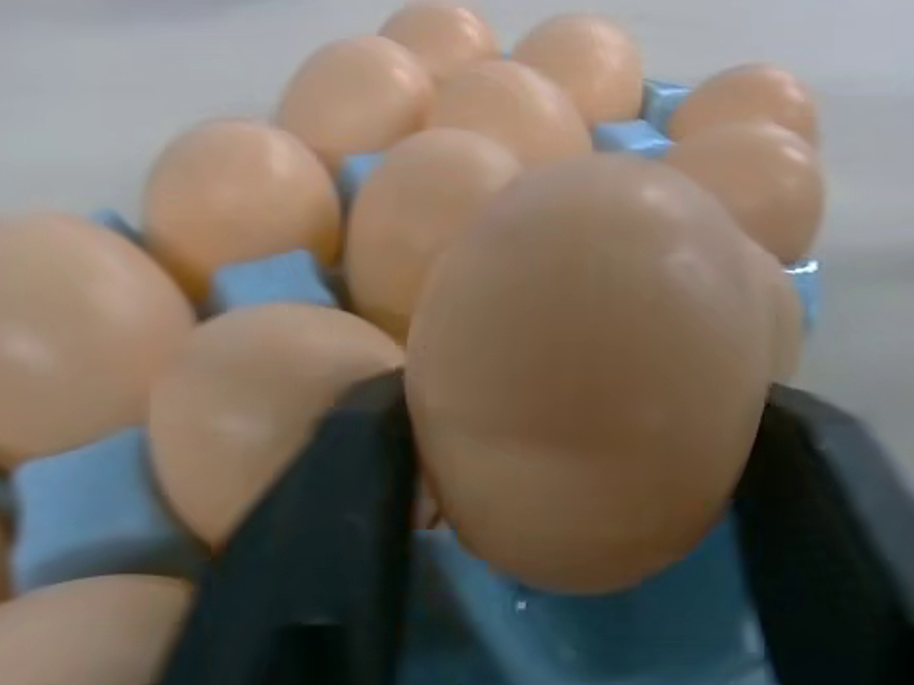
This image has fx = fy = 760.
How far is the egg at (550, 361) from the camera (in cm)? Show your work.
True span ≈ 3.9 cm
Edge pixels: (413, 321), (758, 422)
Span in pixels = √((758 − 413)² + (422 − 321)²) = 359 px
Depth = focal length × true span ÷ span in pixels = 760 × 3.9 ÷ 359 = 8.3 cm
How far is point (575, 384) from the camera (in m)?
0.075
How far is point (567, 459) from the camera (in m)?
0.077
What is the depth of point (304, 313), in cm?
10.8
